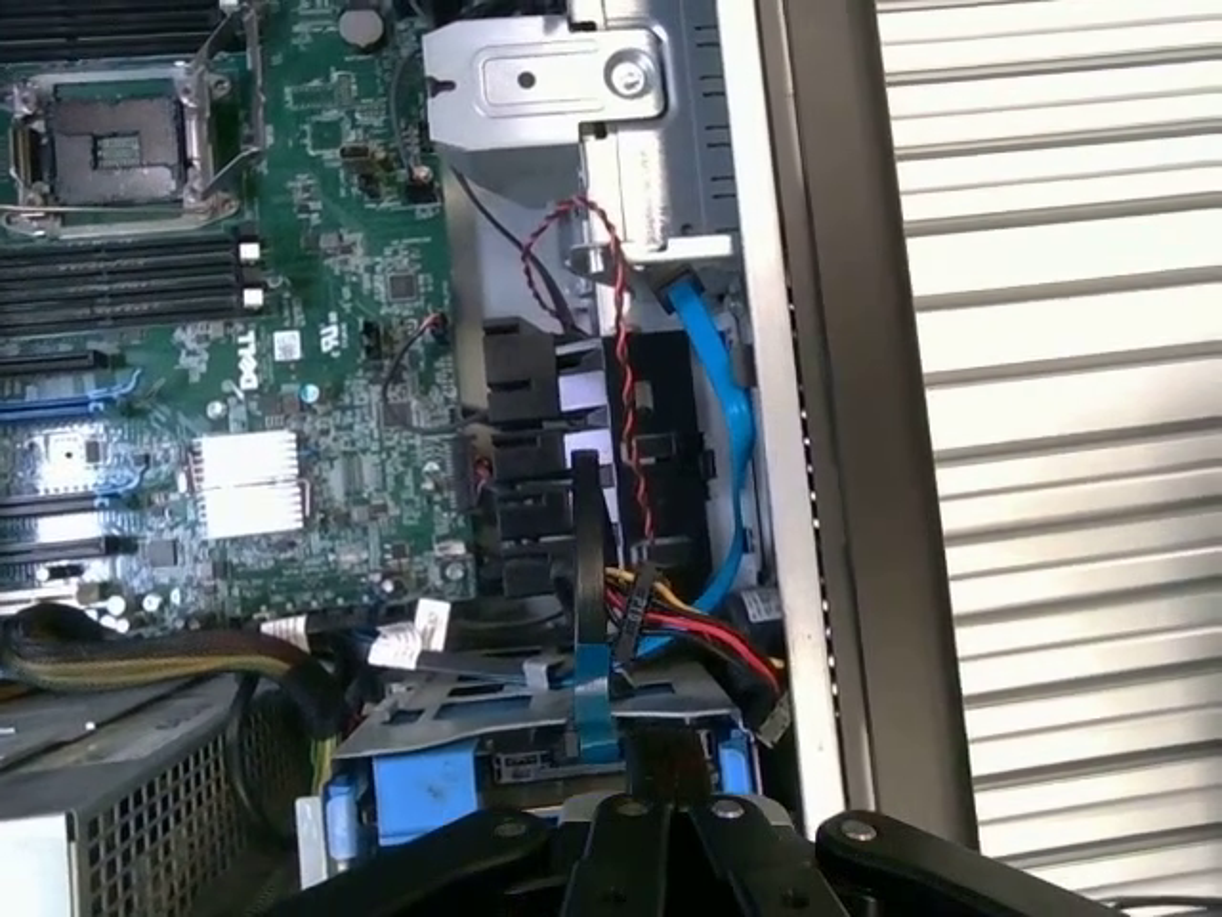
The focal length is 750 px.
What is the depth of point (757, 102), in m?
0.202
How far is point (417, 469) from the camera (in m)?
0.342
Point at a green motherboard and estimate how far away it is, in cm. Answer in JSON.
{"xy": [226, 447], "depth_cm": 32.9}
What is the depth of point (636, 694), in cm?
23.7
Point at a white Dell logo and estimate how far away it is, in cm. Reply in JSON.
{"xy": [249, 344], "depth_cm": 34.0}
